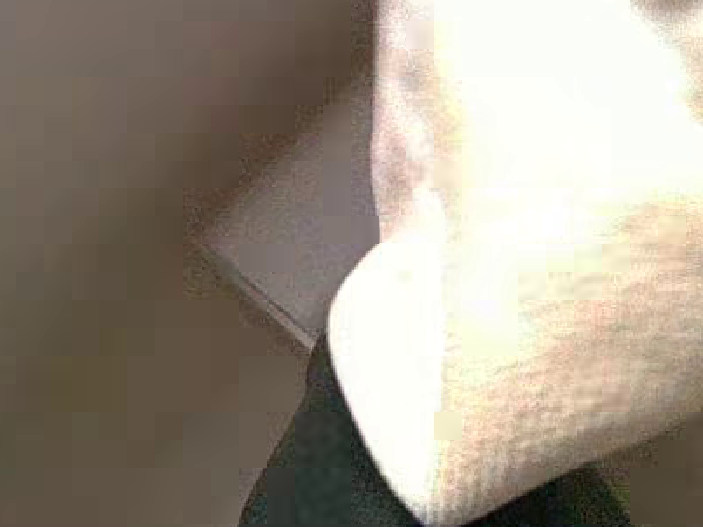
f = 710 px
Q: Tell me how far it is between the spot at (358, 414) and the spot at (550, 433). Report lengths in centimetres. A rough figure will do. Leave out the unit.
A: 2
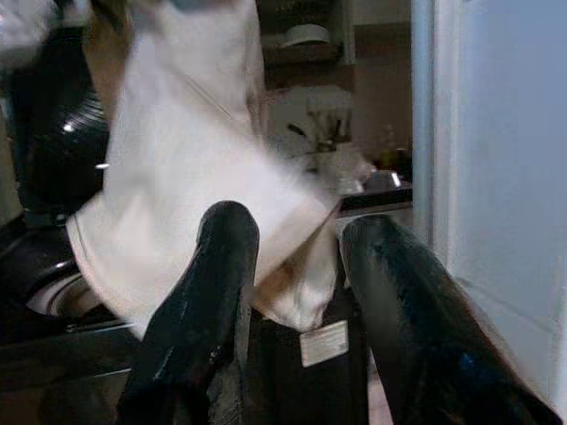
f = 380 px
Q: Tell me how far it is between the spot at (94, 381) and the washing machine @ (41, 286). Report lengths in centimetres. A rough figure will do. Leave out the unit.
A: 23
